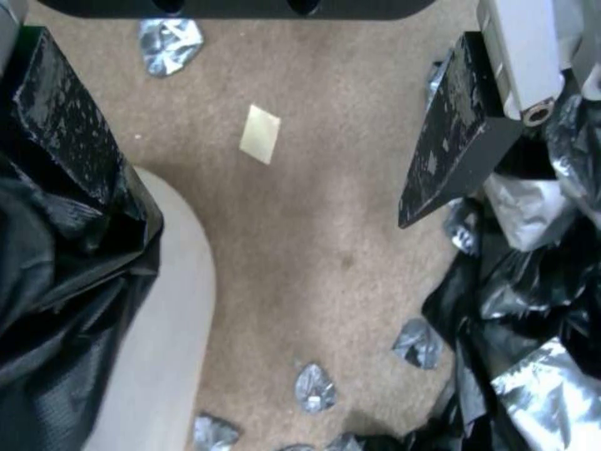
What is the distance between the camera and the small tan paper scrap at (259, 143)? 13.4 in
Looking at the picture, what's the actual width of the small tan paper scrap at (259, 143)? 1.5 in
